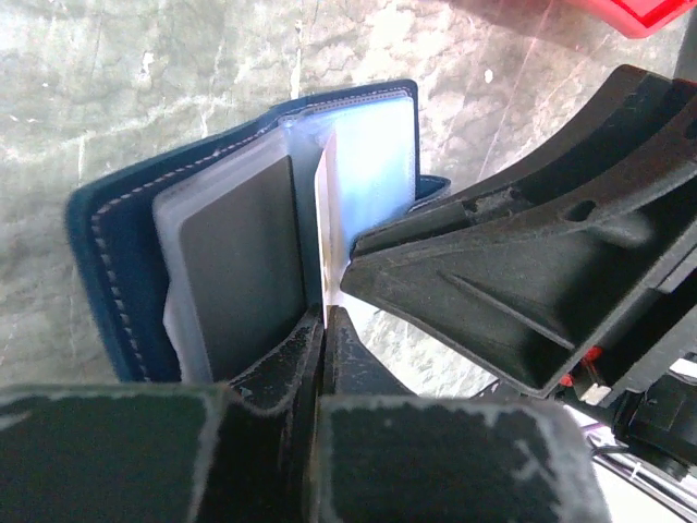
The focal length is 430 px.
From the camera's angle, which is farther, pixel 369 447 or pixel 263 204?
pixel 263 204

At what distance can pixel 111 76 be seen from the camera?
4.27 inches

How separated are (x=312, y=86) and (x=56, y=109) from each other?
0.078 m

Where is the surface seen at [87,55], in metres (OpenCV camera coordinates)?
(-0.064, -0.051, 0.104)

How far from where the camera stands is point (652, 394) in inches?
15.25

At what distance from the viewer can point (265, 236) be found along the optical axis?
0.131 m

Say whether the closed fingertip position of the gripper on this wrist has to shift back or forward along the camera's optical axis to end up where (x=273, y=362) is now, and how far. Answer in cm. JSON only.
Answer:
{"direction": "back", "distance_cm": 5.7}

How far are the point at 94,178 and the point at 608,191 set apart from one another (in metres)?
0.140

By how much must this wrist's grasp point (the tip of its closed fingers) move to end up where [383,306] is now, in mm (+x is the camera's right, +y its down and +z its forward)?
(12, -3, 8)

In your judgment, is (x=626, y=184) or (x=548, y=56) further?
(x=548, y=56)

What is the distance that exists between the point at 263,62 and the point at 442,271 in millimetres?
89

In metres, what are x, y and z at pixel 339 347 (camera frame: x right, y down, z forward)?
(-0.002, 0.020, 0.102)

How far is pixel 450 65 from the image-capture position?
192mm

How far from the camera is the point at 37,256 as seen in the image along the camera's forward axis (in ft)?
0.362

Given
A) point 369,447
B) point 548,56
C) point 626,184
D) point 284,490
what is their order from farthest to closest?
1. point 548,56
2. point 626,184
3. point 284,490
4. point 369,447

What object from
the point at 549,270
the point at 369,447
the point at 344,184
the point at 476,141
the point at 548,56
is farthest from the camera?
the point at 548,56

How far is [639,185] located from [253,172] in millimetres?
104

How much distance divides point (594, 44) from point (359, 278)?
0.822 feet

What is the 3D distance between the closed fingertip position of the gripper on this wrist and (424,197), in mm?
73

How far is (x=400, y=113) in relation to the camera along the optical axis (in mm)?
171

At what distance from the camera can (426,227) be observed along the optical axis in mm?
160

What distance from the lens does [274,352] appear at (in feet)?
0.324

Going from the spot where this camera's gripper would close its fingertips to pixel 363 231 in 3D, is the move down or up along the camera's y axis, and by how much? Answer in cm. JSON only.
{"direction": "up", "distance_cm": 3.2}

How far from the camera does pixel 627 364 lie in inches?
5.20

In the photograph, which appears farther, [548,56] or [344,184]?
[548,56]

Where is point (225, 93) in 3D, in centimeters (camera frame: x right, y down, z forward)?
(-3.7, -5.2, 12.9)

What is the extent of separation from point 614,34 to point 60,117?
34.4 centimetres
